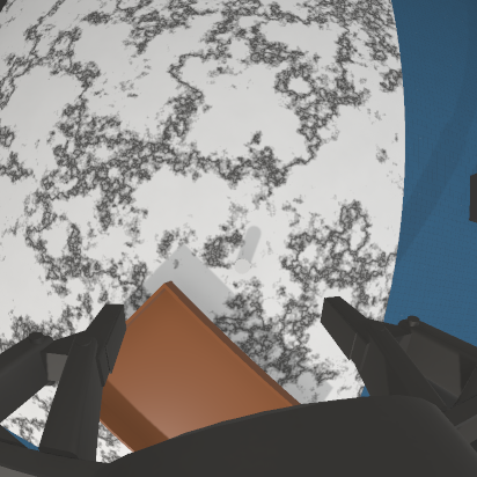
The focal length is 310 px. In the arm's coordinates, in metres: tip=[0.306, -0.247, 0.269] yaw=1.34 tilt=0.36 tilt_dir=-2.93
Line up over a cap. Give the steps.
Cap: at (242, 265)
Spot straight below the gripper: (236, 272)
Offset right in the image: about 0.008 m
Offset up in the image: about 0.010 m
Image right, in the arm's axes = (cos(yaw), sin(yaw)) = (cos(1.34), sin(1.34)) = (0.229, 0.973)
Image up, in the arm's axes = (-sin(yaw), cos(yaw)) = (-0.973, 0.229)
Move = offset right * image right + offset up * image up = 0.008 * (0.229, 0.973) + 0.010 * (-0.973, 0.229) = (-0.008, 0.010) m
Target = tip + move = (0.306, -0.247) + (-0.008, 0.010) = (0.298, -0.237) m
Length of the move = sqrt((-0.008)^2 + 0.010^2) = 0.013 m
Lined up to begin with (within 0.02 m)? 0.013 < 0.02, so yes
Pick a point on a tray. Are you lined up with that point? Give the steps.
Tray: at (181, 375)
Spot straight below the gripper: (236, 272)
Offset right in the image: about -0.077 m
Offset up in the image: about -0.146 m
Image right, in the arm's axes = (cos(yaw), sin(yaw)) = (cos(1.34), sin(1.34)) = (0.229, 0.973)
Image up, in the arm's axes = (-sin(yaw), cos(yaw)) = (-0.973, 0.229)
Move = offset right * image right + offset up * image up = -0.077 * (0.229, 0.973) + (-0.146) * (-0.973, 0.229) = (0.124, -0.108) m
Target = tip + move = (0.306, -0.247) + (0.124, -0.108) = (0.430, -0.355) m
Length of the move = sqrt(0.124^2 + (-0.108)^2) = 0.164 m
Lined up (within 0.02 m)? 0.164 >= 0.02, so no
